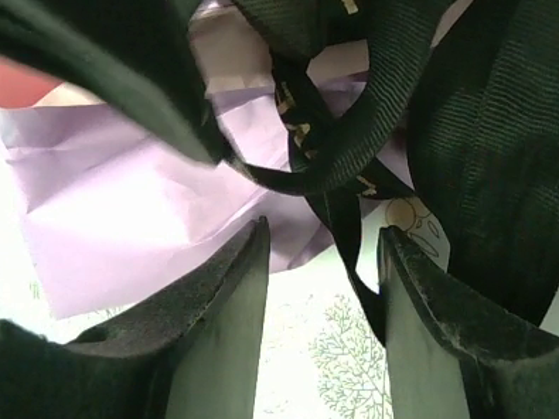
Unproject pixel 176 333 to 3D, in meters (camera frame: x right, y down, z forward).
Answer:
(-0.014, 0.017, 0.079)

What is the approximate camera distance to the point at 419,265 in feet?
0.356

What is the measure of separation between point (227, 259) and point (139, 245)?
0.206 feet

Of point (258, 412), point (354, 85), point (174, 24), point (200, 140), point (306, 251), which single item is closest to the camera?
point (174, 24)

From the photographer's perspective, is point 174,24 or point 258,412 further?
point 258,412

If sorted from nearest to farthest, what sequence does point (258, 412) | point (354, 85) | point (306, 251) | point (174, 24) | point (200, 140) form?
point (174, 24) < point (200, 140) < point (354, 85) < point (306, 251) < point (258, 412)

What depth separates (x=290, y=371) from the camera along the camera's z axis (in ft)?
0.619

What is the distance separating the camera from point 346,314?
0.581 ft

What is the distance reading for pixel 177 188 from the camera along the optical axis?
0.518 ft

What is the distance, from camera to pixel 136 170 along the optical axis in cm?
16.7

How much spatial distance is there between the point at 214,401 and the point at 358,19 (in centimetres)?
9.0

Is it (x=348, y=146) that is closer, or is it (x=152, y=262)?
(x=348, y=146)

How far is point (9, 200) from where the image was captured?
0.935 ft

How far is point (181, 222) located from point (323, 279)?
51 mm

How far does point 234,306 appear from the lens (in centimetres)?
9.7

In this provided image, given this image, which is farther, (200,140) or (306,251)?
(306,251)

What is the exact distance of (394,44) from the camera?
4.45 inches

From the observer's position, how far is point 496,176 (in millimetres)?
103

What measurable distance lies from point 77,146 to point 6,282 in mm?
125

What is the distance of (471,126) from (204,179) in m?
0.075

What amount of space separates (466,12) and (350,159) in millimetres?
40

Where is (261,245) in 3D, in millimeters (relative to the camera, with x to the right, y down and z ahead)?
(-4, 8, 132)

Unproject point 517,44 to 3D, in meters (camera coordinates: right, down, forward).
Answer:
(0.043, -0.030, 0.096)
